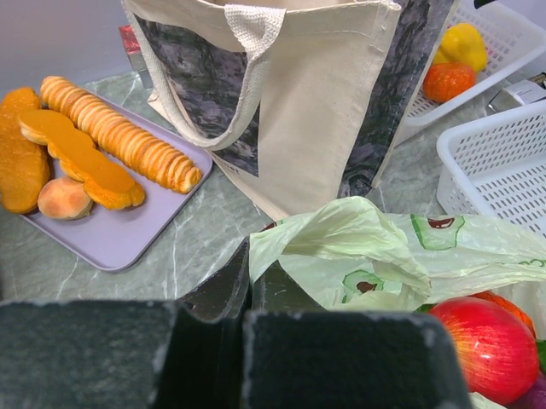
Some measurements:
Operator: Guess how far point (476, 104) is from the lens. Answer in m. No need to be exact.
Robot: approximately 0.58 m
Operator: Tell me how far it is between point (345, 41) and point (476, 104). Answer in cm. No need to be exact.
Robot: approximately 49 cm
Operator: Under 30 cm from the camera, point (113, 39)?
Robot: no
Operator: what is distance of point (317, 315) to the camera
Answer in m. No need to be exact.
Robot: approximately 0.03 m
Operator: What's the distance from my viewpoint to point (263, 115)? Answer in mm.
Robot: approximately 316 mm
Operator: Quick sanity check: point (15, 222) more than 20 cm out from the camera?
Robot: yes
